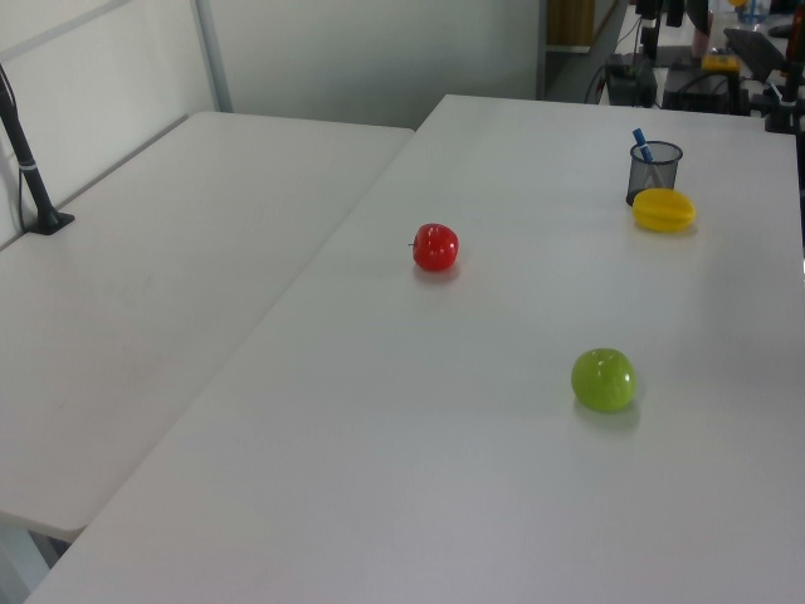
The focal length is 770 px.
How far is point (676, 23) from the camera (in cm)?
112.1
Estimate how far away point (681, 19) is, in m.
1.114
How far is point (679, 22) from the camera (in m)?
1.117
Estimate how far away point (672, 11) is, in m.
1.116
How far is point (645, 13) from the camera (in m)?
1.023
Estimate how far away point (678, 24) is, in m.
1.120
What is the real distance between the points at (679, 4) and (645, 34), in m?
0.101
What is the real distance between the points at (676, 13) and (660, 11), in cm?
9.7
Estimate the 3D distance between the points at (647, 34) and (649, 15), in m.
0.036
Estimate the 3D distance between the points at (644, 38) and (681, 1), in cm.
10.3
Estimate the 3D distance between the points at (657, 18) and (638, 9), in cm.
3.1
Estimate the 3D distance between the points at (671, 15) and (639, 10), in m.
0.123
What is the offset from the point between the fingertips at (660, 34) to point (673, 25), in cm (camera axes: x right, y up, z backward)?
2.7, 2.2, -2.6
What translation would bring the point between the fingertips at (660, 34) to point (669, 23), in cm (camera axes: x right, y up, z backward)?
2.2, 2.6, -2.8
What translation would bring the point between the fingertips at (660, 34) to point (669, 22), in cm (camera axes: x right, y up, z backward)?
2.2, 2.8, -2.7
